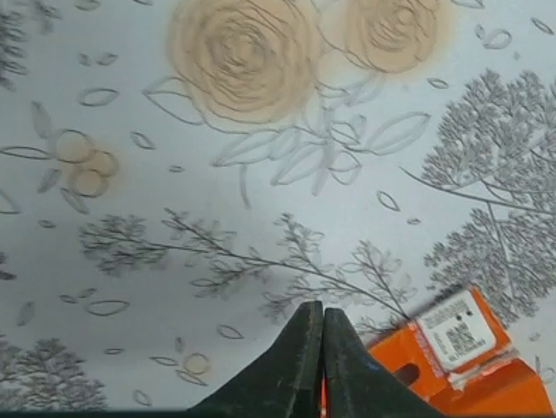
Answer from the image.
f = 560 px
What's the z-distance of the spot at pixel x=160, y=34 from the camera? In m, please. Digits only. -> 0.144
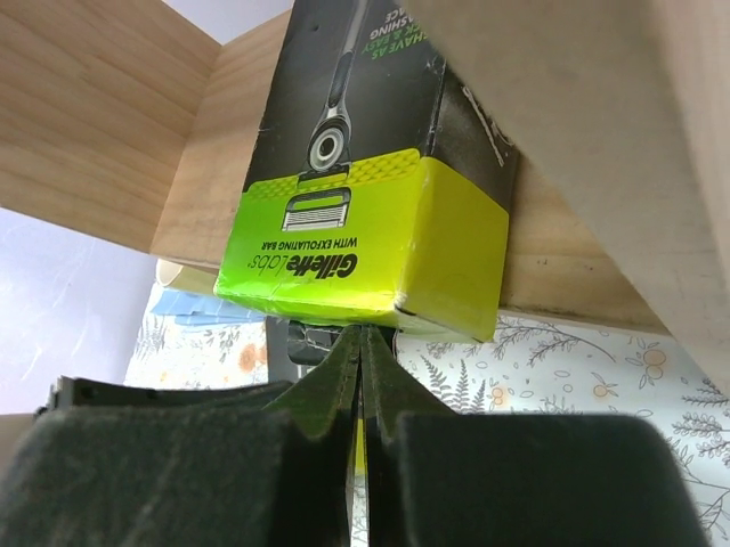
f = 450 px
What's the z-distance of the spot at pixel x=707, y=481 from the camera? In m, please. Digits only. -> 0.268
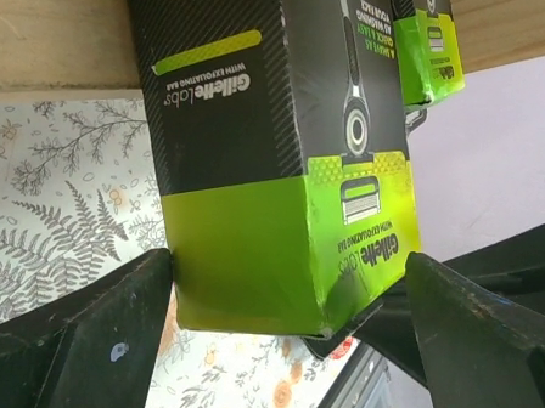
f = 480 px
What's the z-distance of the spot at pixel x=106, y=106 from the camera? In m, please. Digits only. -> 0.401
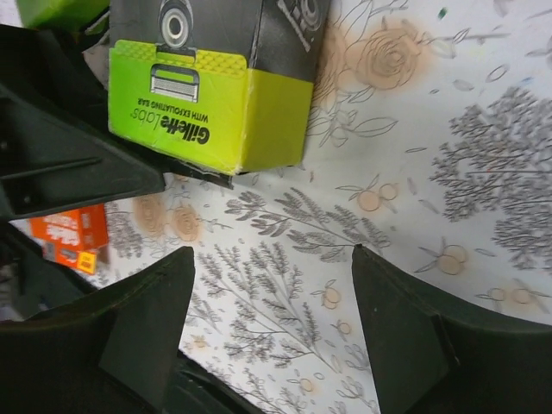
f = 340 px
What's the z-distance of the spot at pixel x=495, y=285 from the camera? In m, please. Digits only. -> 0.149
